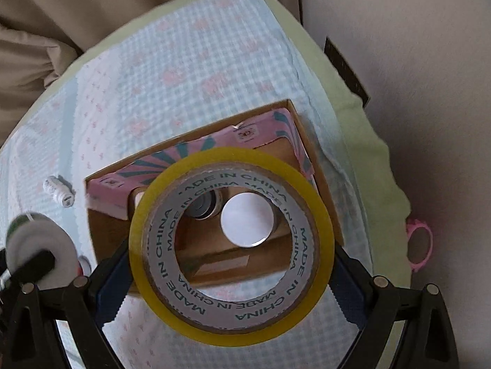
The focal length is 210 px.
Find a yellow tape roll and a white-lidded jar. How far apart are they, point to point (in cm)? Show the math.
Yellow tape roll: at (312, 189), depth ~ 9.4 cm
White-lidded jar: at (246, 221), depth ~ 25.6 cm
Gap in the image plane ~ 5.3 cm
Depth gap = 25.6 - 9.4 = 16.2 cm
Total distance = sqrt(gap in the image plane**2 + depth gap**2) = sqrt(5.3**2 + 16.2**2) = 17.0 cm
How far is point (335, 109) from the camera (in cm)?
30.3
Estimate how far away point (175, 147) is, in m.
0.254
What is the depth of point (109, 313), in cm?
6.2
